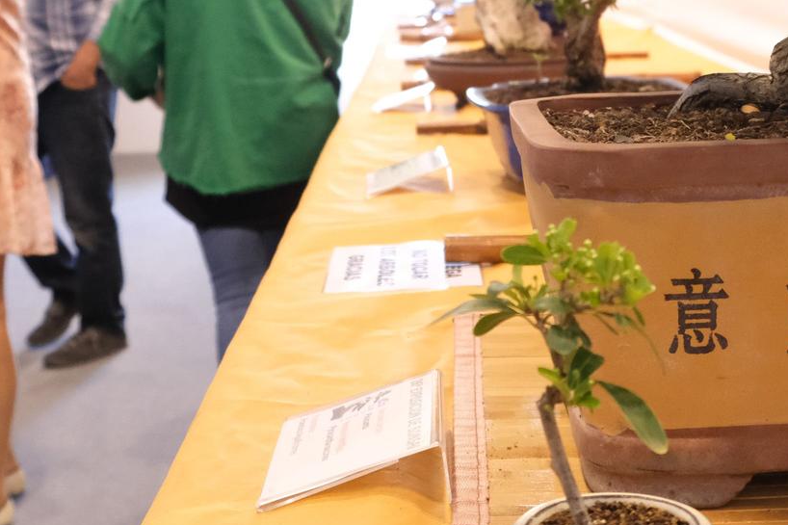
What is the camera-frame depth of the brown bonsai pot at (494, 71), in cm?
199.5
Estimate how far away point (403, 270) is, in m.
1.24
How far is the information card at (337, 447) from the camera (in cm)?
80.2
